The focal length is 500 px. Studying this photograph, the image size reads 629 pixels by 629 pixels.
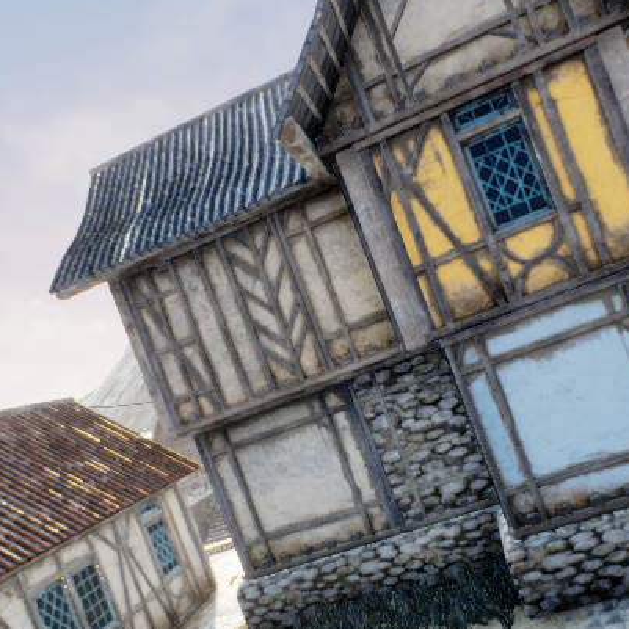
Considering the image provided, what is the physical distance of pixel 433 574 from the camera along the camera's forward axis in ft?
26.4

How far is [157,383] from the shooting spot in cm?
909

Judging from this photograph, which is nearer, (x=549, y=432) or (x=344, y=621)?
(x=549, y=432)

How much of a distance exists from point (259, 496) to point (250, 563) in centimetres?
130

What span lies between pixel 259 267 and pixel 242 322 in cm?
97

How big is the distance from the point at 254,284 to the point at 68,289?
3234 mm

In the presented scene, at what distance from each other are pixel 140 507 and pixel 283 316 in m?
6.18

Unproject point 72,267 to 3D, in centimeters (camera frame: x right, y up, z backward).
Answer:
(-406, 74, -929)

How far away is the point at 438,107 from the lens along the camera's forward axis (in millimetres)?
7002

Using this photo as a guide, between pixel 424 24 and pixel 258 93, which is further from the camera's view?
pixel 258 93

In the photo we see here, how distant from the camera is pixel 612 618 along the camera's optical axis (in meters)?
5.48

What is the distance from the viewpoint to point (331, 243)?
834 centimetres

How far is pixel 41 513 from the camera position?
9.78m

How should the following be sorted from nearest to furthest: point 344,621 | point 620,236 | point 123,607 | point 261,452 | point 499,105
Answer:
point 620,236, point 499,105, point 344,621, point 261,452, point 123,607

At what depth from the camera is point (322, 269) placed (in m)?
8.33

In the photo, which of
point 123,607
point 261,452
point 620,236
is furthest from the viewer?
point 123,607

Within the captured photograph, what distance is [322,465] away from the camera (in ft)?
29.1

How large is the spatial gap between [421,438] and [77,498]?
716 cm

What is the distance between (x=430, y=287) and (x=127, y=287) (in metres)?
5.35

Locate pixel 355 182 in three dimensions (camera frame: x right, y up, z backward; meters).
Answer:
(0.62, 1.84, -7.36)

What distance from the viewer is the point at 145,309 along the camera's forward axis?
364 inches

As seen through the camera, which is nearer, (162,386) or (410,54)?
(410,54)

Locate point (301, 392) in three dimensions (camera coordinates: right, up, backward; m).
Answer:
(-0.18, -1.35, -8.46)
